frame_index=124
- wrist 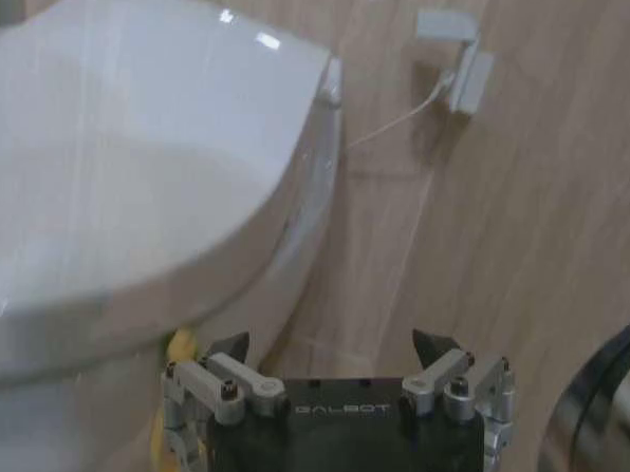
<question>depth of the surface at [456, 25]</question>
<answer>62.7 cm</answer>
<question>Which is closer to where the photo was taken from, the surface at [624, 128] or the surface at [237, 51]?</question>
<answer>the surface at [624, 128]</answer>
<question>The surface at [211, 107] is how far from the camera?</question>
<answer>39.6 cm</answer>
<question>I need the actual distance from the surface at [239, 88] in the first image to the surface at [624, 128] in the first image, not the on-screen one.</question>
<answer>40.2 cm</answer>
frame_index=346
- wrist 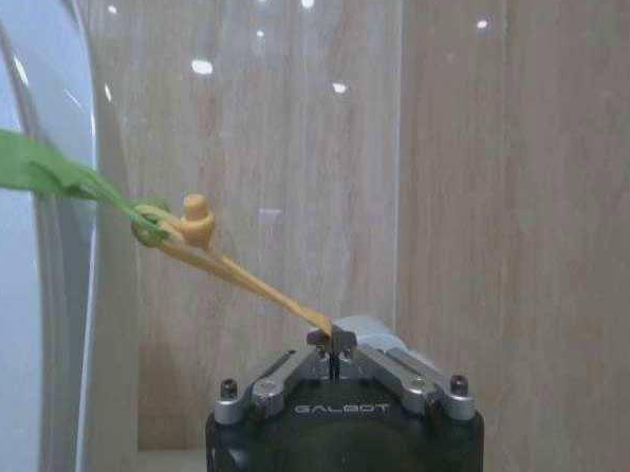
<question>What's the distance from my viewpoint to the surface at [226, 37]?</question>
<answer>59.3 cm</answer>
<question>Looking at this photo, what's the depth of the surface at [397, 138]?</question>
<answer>62.0 cm</answer>
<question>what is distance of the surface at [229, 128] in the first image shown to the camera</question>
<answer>37.8 cm</answer>
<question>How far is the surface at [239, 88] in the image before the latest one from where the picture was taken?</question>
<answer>43.2 cm</answer>
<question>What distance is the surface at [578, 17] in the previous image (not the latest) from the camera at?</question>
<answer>39.9 cm</answer>
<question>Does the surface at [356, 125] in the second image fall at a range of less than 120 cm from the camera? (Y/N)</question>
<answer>Y</answer>
